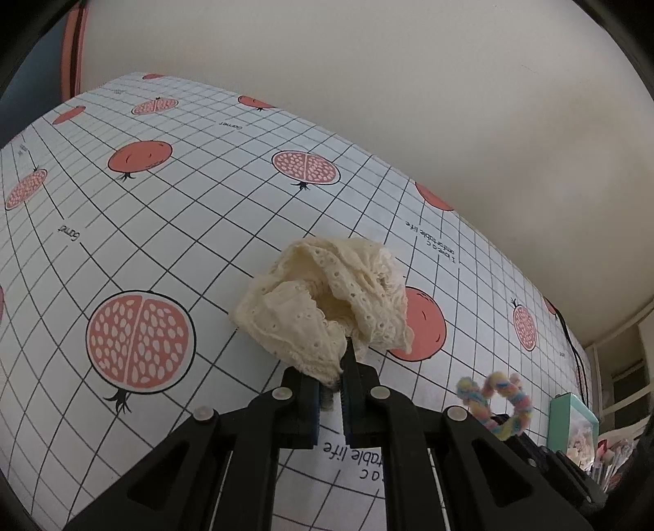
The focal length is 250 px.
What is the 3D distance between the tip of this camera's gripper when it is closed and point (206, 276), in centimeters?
8.2

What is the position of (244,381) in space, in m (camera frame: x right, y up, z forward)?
(-0.042, -0.052, 0.118)

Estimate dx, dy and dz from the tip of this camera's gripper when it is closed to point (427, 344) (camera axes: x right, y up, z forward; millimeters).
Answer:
(75, -12, 41)

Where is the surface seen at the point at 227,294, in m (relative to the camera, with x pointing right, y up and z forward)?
(-0.058, -0.008, 0.140)

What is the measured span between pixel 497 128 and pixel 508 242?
210 millimetres

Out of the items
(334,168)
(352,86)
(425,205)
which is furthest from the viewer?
(352,86)

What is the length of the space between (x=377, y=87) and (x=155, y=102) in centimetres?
33.6

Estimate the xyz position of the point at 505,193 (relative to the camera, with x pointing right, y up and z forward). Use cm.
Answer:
(29.5, 14.4, 31.8)

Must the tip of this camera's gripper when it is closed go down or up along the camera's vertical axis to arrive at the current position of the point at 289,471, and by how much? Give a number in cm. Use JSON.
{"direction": "down", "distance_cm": 6.2}

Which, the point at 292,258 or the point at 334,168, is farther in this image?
the point at 334,168

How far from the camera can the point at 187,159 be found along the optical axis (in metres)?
0.187

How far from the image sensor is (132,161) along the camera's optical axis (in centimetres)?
16.4

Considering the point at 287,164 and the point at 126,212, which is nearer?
the point at 126,212

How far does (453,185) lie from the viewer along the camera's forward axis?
1.164 ft

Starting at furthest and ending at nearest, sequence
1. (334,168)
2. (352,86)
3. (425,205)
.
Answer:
(352,86) → (425,205) → (334,168)

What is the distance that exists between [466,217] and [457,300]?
0.809 ft

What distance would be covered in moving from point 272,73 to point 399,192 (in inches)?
12.93

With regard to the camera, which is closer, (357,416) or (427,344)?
(357,416)

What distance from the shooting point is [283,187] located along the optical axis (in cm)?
20.7

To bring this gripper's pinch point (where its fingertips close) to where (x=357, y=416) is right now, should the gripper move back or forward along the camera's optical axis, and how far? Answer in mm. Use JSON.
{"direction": "back", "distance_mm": 61}

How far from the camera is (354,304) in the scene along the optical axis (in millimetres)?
116

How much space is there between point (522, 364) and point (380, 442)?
9.77 inches

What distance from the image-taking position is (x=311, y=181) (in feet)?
0.735

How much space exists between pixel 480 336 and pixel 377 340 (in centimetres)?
14.0

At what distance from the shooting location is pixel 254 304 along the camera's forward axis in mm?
114

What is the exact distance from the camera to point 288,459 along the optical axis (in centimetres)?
10.3

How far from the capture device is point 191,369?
0.362 feet
